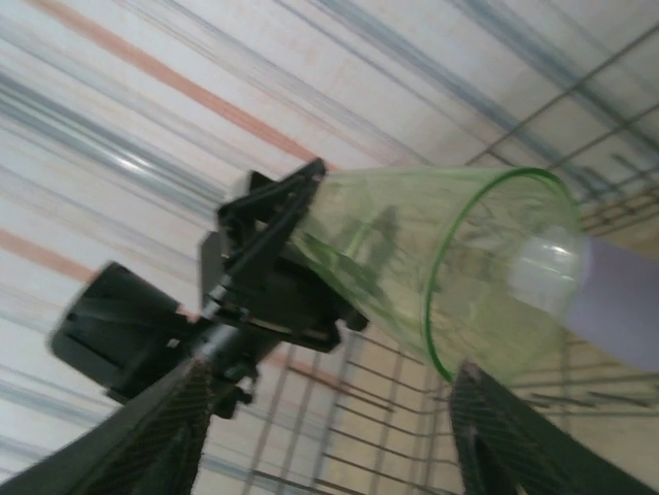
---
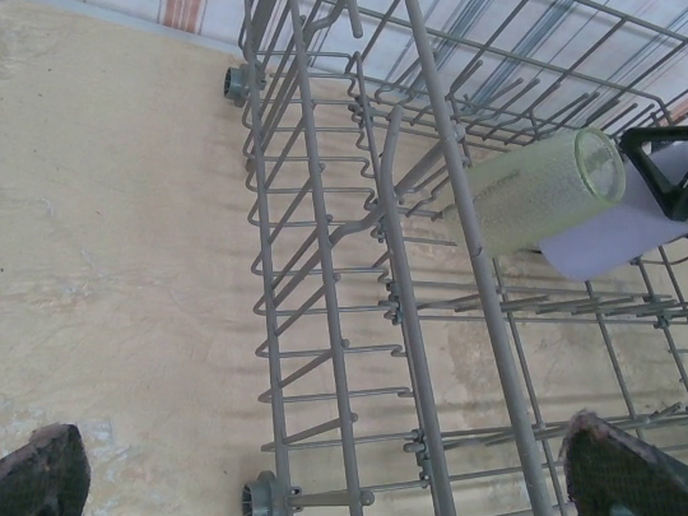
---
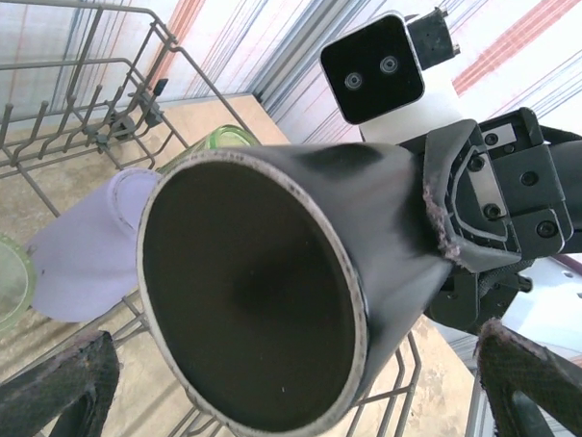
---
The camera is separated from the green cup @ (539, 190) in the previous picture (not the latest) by 35.4 cm.
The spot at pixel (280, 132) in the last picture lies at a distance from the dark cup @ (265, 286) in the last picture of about 67.0 cm.
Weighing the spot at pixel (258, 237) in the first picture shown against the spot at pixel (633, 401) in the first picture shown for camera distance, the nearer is the spot at pixel (258, 237) in the first picture shown.
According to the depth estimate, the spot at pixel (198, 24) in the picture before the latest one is 48.4 cm from the camera.
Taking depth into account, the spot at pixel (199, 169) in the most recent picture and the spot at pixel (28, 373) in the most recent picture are 5.5 cm apart.
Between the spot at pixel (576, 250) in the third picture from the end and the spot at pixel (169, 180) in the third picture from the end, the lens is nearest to the spot at pixel (576, 250) in the third picture from the end.
